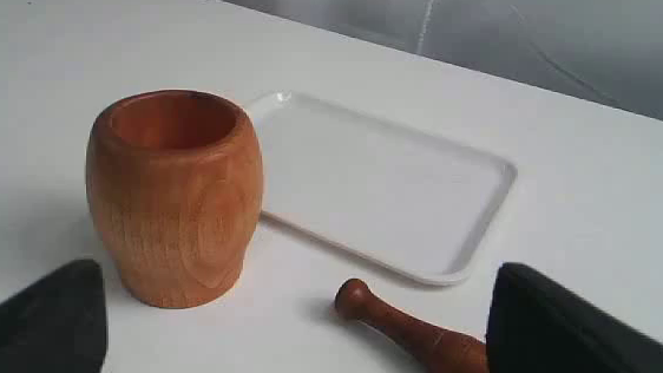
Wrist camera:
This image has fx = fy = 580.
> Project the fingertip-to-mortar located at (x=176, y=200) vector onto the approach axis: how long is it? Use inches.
6.8 inches
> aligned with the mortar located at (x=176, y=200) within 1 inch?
No
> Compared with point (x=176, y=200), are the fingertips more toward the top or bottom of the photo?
Bottom
